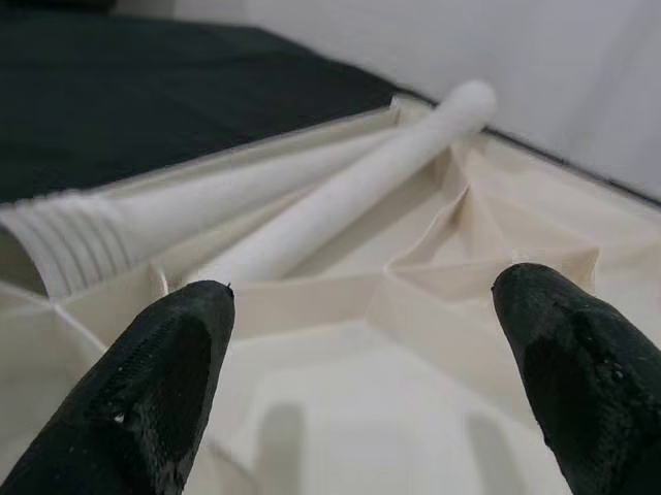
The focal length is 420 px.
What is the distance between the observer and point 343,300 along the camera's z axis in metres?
0.191

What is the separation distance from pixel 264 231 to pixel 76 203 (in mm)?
74

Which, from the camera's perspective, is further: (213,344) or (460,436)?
(460,436)

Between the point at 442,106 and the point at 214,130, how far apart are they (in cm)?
18.1

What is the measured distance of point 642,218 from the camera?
316mm

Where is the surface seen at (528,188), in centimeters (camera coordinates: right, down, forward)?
(15.7, -4.3, 33.4)

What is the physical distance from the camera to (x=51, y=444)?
2.29 inches

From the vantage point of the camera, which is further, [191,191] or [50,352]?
[191,191]

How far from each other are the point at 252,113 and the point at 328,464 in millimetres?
329

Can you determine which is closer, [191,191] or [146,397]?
[146,397]

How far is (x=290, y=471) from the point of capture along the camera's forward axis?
131 mm

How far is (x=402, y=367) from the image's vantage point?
0.570 ft

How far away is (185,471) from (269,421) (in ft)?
0.225

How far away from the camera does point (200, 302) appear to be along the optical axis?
0.085 metres

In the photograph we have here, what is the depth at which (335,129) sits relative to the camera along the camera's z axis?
0.316 metres

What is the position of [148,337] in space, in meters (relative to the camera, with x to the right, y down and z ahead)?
(-0.030, 0.016, 0.070)

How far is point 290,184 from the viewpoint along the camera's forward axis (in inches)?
9.08

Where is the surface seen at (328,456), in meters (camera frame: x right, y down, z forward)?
(0.000, 0.069, 0.137)

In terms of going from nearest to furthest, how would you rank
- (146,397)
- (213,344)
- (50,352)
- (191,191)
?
1. (146,397)
2. (213,344)
3. (50,352)
4. (191,191)

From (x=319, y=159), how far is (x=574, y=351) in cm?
19.8

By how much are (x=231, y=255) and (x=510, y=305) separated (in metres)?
0.117

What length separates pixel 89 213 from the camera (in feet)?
0.485

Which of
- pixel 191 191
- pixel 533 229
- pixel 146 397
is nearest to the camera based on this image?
pixel 146 397
